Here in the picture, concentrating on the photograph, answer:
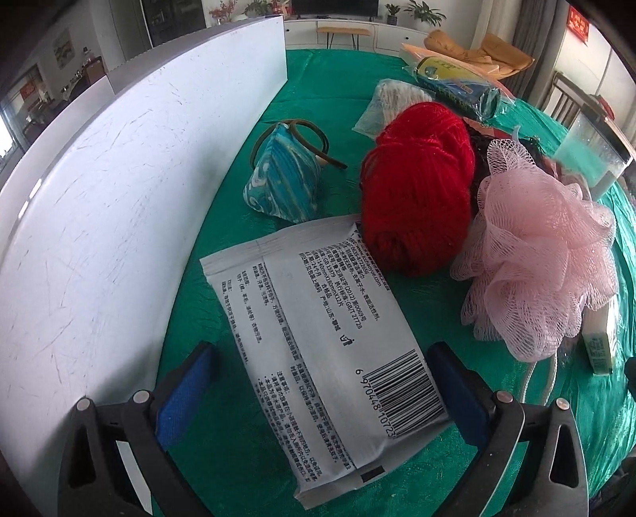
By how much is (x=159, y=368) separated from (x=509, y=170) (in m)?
0.213

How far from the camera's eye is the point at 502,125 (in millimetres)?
219

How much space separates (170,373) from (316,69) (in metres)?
0.394

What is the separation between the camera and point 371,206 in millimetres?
109

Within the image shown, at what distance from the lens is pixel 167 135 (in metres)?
0.090

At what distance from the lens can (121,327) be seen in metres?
0.080

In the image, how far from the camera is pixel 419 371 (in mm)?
94

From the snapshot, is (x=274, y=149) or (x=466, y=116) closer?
(x=274, y=149)

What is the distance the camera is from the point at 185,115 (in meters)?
0.098

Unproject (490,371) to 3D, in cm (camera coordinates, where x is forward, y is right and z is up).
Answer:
(10.4, 9.4, -5.5)

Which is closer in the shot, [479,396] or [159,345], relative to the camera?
[479,396]

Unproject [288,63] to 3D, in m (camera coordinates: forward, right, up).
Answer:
(0.288, -0.054, 0.342)

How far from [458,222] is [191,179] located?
14.6 centimetres

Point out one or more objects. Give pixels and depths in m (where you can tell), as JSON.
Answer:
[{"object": "pink bath pouf", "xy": [545, 254]}, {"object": "green tabletop", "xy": [238, 457], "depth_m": 0.090}]

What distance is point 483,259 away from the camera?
0.308 ft

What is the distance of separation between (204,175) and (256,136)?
0.259 feet

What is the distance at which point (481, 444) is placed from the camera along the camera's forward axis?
4.9 centimetres

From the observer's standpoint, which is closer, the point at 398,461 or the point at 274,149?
the point at 398,461
